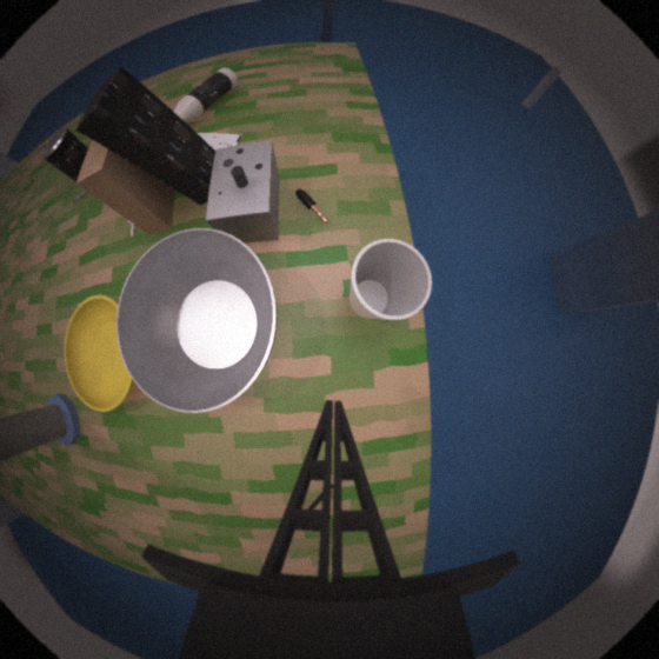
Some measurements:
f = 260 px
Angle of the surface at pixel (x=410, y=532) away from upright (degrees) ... 90
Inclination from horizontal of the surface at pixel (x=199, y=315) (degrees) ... 0
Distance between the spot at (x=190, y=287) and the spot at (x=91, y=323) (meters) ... 0.18
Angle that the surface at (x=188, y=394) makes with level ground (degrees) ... 71
